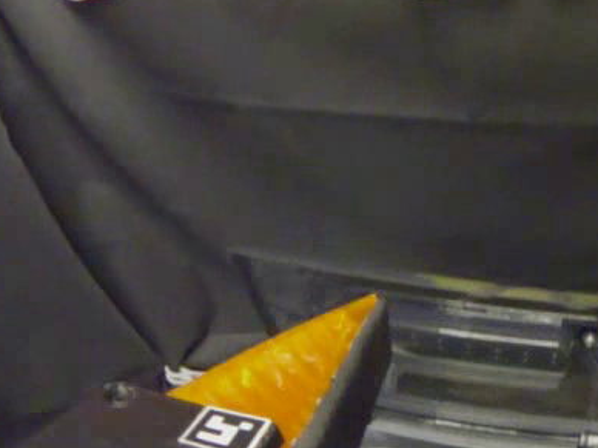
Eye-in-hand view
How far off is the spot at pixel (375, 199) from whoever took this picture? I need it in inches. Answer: Around 26.2 inches.
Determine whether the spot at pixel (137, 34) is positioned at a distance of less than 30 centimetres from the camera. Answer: No
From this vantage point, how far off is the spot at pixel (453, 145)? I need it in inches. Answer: 21.8 inches, roughly.
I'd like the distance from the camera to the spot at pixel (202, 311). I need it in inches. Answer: About 42.4 inches.
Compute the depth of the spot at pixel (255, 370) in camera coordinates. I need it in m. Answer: I'd say 0.122 metres.
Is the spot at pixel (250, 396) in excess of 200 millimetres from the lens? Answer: No
